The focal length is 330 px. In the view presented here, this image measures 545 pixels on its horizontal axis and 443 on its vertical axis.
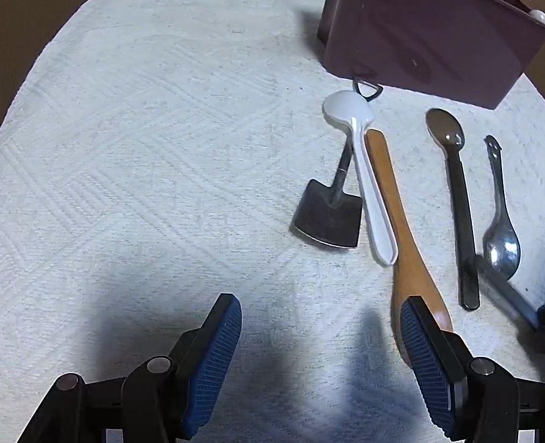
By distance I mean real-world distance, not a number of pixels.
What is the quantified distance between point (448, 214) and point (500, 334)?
78mm

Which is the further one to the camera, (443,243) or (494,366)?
(443,243)

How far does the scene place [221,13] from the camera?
0.889 ft

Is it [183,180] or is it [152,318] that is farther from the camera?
[183,180]

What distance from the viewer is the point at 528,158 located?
21.9cm

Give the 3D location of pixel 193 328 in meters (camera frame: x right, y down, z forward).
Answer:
(-0.034, 0.045, 0.132)

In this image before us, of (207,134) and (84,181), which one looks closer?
(84,181)

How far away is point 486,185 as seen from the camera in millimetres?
194

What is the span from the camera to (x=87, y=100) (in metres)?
0.192

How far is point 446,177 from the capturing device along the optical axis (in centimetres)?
19.3

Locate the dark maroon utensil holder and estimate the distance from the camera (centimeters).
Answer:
(430, 36), 19.3 centimeters

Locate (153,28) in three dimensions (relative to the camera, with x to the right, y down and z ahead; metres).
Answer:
(-0.113, -0.169, 0.246)

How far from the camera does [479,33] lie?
7.20 inches

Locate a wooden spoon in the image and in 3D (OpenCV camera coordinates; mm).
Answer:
(399, 224), at (67, 2, 165)

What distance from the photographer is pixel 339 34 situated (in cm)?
20.7

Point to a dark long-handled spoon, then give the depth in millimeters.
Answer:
(458, 199), 181 millimeters

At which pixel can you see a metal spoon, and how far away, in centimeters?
(500, 219), 17.6 centimeters

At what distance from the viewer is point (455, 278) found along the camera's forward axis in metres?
0.155

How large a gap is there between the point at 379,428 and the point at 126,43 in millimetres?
312

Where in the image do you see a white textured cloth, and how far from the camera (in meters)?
[128, 171], 0.167 meters

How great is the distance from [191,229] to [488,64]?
0.258 m

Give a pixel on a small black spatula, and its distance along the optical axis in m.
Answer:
(328, 213), 0.166 m

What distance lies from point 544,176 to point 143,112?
1.044ft
